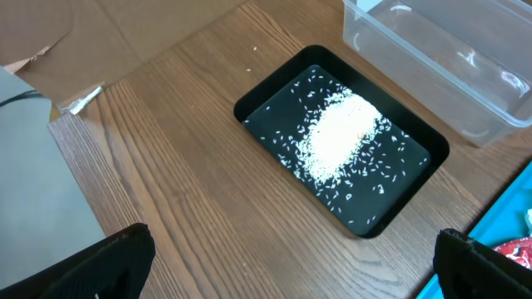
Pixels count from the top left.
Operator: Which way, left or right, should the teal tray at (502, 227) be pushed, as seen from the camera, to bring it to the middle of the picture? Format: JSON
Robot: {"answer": "left"}
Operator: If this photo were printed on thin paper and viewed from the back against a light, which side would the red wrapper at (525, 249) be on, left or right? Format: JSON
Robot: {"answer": "left"}
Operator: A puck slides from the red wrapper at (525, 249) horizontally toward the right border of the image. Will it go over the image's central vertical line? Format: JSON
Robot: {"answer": "no"}
